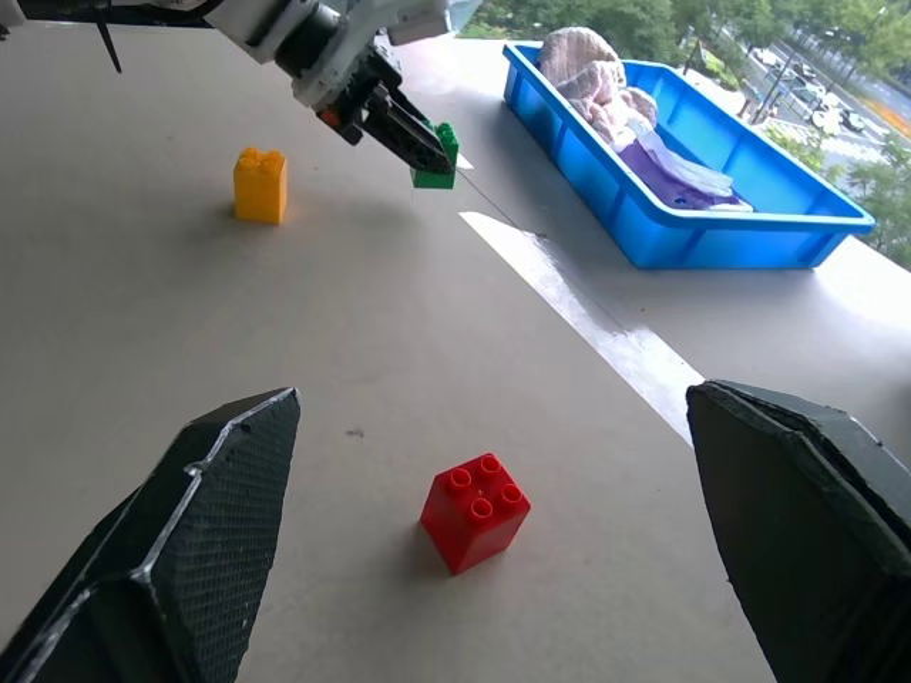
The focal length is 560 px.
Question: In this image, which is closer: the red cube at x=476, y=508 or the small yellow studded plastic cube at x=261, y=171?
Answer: The red cube is nearer.

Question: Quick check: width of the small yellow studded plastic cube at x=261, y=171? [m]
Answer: It measures about 0.033 meters.

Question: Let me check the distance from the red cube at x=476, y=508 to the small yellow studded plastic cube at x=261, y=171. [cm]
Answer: ~27.1 centimeters

